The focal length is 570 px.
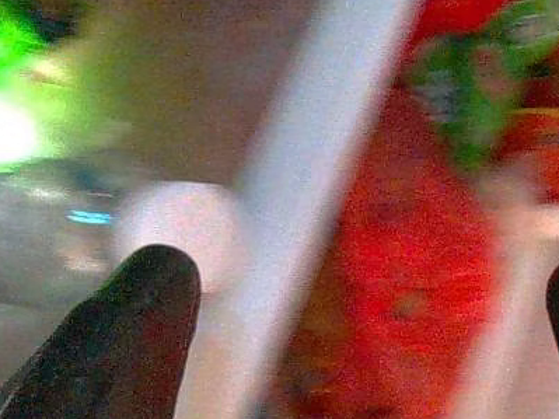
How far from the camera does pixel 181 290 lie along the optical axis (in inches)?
3.65

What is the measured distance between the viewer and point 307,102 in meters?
0.20

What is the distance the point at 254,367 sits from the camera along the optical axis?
17.8 centimetres

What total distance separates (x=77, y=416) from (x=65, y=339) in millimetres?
13

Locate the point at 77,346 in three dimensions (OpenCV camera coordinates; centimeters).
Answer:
(-2.4, 1.6, 6.9)

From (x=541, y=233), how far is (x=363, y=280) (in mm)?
113

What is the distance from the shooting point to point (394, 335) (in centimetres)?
29.0

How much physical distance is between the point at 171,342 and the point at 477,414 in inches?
10.94

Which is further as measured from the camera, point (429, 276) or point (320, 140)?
point (429, 276)

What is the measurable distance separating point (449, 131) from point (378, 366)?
0.13m

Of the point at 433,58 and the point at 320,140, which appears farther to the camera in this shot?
the point at 433,58

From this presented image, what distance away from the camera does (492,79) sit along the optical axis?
301 millimetres

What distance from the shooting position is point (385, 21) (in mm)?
209

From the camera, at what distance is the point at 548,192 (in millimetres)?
312

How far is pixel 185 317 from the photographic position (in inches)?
3.69

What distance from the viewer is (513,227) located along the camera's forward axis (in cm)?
31.0

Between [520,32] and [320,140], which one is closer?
[320,140]

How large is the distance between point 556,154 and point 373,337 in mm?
150

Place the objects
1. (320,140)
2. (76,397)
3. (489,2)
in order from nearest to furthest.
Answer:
(76,397) < (320,140) < (489,2)

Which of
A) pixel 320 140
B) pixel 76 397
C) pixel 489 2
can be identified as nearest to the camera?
pixel 76 397

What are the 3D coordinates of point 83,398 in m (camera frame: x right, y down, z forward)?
(-0.021, 0.020, 0.062)

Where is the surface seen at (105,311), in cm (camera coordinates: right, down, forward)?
(-2.2, 1.3, 7.6)
